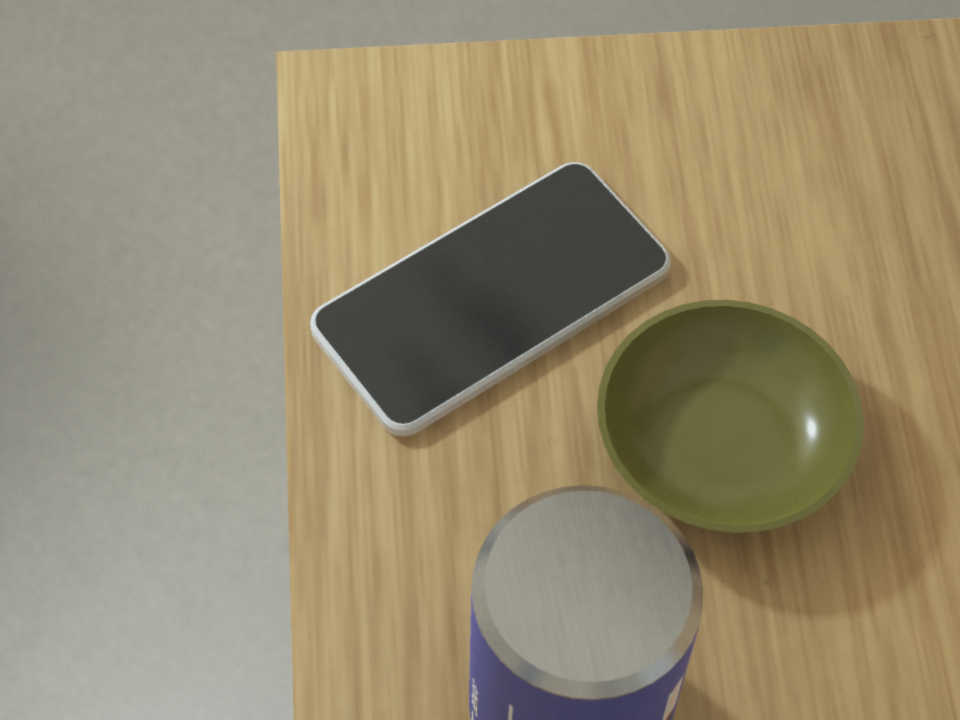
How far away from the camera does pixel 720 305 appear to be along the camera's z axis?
0.758 m

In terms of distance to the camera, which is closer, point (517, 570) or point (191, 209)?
point (517, 570)

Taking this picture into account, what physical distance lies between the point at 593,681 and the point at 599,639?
0.014 meters

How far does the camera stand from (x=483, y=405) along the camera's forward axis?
76.2cm

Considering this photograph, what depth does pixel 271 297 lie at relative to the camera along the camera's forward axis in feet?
5.961

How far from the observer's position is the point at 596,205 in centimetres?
80.3

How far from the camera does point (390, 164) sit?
82.3 cm

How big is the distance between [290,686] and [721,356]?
93.2 centimetres

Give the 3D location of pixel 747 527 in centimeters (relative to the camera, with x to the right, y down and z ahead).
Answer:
(10.0, 6.2, 70.8)

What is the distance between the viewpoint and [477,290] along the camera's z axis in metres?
0.780

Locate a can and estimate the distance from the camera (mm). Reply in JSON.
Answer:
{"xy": [582, 610], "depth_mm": 598}

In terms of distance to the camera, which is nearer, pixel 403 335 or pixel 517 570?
pixel 517 570

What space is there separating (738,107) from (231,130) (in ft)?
3.754

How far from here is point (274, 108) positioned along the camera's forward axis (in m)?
1.934

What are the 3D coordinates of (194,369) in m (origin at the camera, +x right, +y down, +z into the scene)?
(-0.267, 0.009, 1.775)

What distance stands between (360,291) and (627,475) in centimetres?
14.1

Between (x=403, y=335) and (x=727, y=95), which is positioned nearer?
(x=403, y=335)

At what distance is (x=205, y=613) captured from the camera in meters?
1.650
